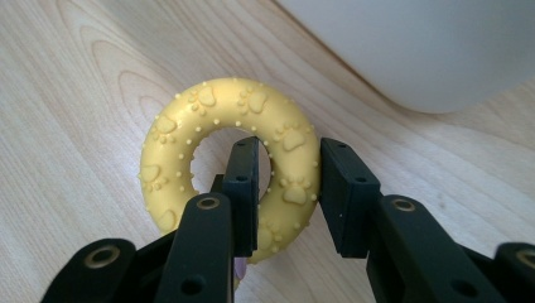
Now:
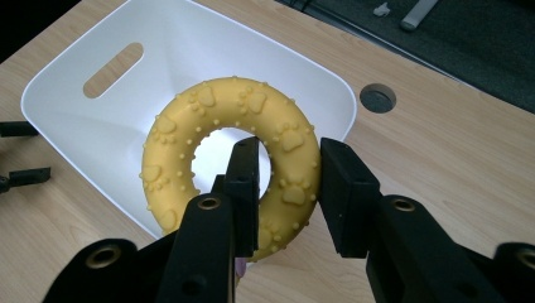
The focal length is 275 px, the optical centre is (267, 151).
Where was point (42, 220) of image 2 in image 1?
out of view
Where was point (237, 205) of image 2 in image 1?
on the gripper
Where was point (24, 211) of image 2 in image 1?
out of view
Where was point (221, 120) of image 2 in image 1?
moved
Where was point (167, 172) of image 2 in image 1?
moved
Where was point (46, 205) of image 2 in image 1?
out of view
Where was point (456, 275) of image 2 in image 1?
on the gripper
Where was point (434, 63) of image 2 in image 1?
out of view
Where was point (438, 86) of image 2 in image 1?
out of view
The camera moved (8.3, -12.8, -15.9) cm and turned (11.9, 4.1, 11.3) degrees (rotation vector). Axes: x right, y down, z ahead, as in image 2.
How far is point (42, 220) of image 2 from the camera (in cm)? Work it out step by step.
Match in image 1: out of view, so can't triangulate
Estimated depth ≈ 34.5 cm
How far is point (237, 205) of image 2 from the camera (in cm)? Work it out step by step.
Match in image 1: it moves with the camera, so can't triangulate
Estimated depth ≈ 7.6 cm
